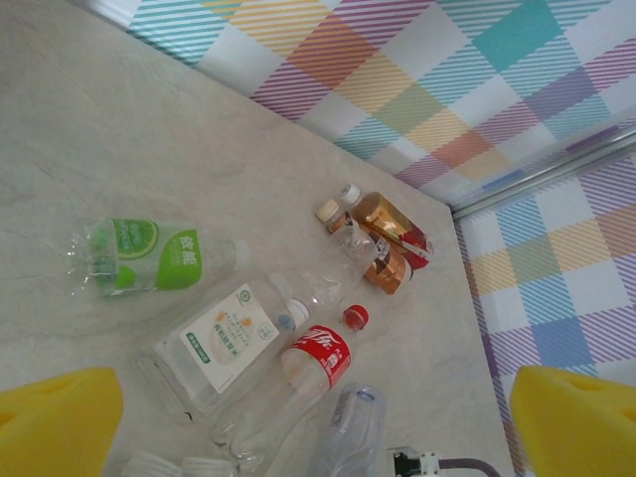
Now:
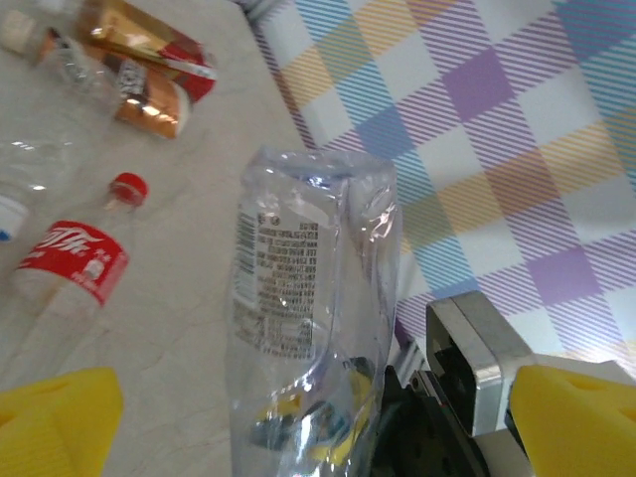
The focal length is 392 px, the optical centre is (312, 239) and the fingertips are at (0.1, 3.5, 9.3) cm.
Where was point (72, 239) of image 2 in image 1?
[323, 337]
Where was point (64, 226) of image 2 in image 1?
[319, 328]
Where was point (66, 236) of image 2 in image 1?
[320, 334]
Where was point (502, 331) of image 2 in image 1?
out of view
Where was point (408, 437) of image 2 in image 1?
out of view
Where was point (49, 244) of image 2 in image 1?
[310, 337]
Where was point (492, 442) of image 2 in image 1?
out of view
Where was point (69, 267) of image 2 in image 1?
[319, 354]
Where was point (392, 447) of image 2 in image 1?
out of view
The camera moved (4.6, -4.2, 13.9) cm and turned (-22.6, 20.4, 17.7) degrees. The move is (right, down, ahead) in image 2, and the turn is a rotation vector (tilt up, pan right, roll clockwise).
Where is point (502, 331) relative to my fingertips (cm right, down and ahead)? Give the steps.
In image 1: out of view, so can't triangulate
Depth ≈ 14.1 cm
Right of the camera = (x − centre x) × depth / focal length = (502 − 312) × 14.1 / 392 = 6.8 cm
Down from the camera = (y − centre y) × depth / focal length = (331 − 239) × 14.1 / 392 = 3.3 cm
Offset = (right, down, depth) − fingertips = (6.8, 3.3, 14.1) − (0.1, 3.5, 9.3) = (6.7, -0.2, 4.8) cm
Is that point where the fingertips would close? no
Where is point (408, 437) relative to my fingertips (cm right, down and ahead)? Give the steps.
In image 1: out of view, so can't triangulate
Depth ≈ 19.1 cm
Right of the camera ≈ 4.8 cm
Down from the camera ≈ 9.8 cm
Offset = (right, down, depth) − fingertips = (4.8, 9.8, 19.1) − (0.1, 3.5, 9.3) = (4.7, 6.3, 9.8) cm
Is that point where the fingertips would close? no
